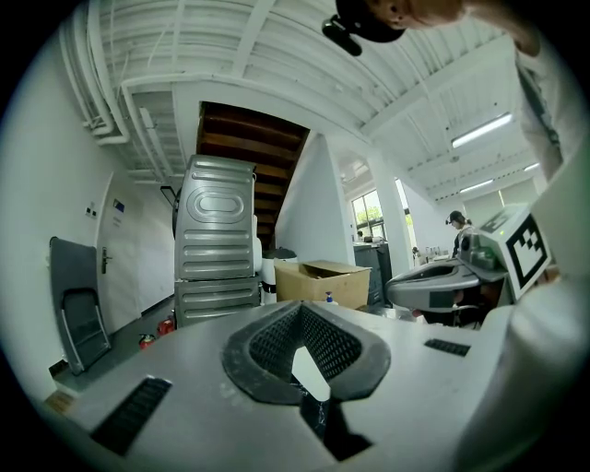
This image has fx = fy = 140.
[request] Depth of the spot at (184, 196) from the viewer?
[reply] The spot at (184, 196) sits about 67.6 centimeters away.
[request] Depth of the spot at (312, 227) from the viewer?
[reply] The spot at (312, 227) sits about 158.1 centimeters away.
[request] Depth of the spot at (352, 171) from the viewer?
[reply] The spot at (352, 171) sits about 309.4 centimeters away.
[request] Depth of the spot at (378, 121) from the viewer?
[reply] The spot at (378, 121) sits about 128.6 centimeters away.
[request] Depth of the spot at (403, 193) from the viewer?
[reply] The spot at (403, 193) sits about 493.4 centimeters away.
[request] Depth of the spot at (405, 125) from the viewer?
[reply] The spot at (405, 125) sits about 134.9 centimeters away.
